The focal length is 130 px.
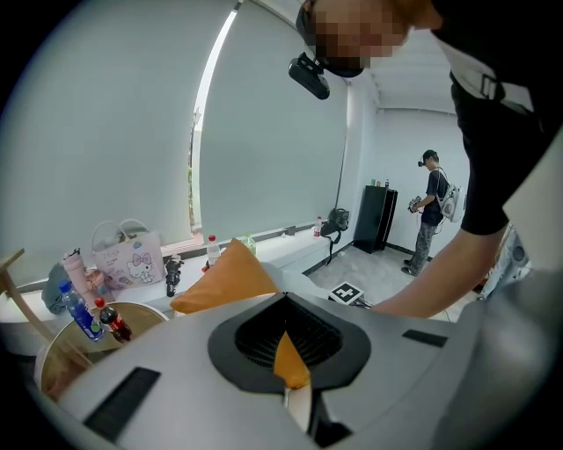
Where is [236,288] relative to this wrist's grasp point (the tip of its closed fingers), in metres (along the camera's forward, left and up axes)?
(0.179, 0.124, -0.093)

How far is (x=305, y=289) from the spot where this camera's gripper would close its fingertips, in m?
0.735

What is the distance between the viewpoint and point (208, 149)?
588mm

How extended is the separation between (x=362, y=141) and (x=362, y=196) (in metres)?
0.821

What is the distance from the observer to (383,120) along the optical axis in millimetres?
1827

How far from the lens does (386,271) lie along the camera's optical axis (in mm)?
1461

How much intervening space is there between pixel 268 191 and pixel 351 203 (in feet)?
4.193

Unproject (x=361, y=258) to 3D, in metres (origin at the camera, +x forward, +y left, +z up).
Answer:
(1.711, -1.087, -0.453)

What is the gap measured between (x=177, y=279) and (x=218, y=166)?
2.055 ft

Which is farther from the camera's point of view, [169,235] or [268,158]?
[268,158]

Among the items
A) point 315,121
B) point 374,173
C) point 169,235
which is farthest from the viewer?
point 374,173

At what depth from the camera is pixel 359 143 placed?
146.7 centimetres

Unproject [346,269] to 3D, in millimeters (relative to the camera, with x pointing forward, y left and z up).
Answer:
(1459, -721, -503)

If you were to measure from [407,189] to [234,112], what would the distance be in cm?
282.5

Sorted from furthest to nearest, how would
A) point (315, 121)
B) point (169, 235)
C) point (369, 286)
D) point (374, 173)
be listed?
point (374, 173) → point (369, 286) → point (315, 121) → point (169, 235)

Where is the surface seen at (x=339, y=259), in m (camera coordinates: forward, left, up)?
(1.648, -0.718, -0.430)

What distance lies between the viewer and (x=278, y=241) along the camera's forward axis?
1.157 metres

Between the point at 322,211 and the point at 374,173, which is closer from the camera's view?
the point at 322,211

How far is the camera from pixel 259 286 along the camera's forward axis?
36.7 centimetres

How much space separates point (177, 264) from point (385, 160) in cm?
322.7

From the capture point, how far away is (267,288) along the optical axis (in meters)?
0.406

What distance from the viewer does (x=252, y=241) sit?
0.747 m

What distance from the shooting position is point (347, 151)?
5.213 ft

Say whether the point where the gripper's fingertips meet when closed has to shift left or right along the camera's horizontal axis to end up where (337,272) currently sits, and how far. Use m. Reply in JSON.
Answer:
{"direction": "right", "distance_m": 0.576}

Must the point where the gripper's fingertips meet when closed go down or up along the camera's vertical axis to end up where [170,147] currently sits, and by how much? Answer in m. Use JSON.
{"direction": "up", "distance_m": 0.452}

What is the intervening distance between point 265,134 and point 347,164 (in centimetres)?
132.6

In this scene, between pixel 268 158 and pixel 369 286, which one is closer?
pixel 268 158
